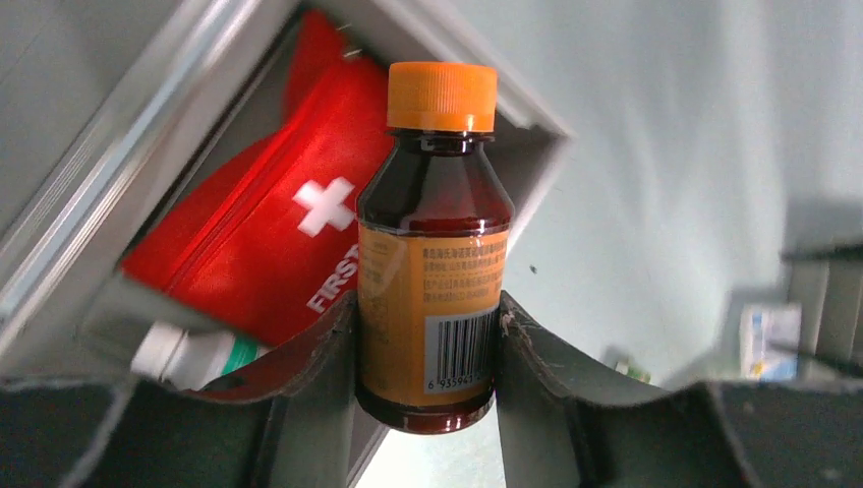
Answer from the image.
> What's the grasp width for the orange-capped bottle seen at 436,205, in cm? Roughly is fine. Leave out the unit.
4
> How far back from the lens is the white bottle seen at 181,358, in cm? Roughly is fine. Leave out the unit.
25
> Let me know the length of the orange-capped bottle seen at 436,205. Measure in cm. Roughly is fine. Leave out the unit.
10
